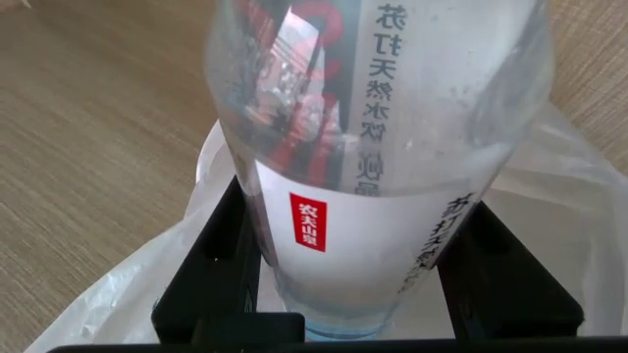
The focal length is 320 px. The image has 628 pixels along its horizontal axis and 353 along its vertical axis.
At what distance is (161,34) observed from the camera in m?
0.34

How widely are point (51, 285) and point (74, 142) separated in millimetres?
118

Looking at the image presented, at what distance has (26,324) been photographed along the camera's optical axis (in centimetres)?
18.6

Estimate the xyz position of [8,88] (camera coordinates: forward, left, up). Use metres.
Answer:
(0.286, 0.276, 0.077)

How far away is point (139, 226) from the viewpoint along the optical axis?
0.22 m

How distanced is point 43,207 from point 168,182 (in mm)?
85

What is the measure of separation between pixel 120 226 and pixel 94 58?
19.7cm

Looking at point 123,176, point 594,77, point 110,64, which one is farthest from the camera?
point 110,64

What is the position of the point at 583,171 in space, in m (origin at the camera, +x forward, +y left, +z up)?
(0.232, -0.196, 0.003)

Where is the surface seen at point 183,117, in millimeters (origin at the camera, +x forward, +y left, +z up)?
(282, 115, 51)

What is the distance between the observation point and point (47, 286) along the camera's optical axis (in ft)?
0.65

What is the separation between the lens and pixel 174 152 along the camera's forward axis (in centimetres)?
26.0

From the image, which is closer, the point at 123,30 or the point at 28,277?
the point at 28,277

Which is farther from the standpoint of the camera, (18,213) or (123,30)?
(123,30)

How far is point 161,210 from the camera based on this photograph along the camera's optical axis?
0.760 ft

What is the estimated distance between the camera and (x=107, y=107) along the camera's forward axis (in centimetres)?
28.2

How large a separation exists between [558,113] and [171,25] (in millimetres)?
377

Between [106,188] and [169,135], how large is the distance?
63 millimetres

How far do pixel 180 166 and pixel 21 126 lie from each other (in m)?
0.14

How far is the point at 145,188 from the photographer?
0.24m

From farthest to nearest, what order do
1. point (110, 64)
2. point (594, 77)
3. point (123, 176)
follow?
point (110, 64) → point (123, 176) → point (594, 77)

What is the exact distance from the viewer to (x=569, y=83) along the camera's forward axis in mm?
206
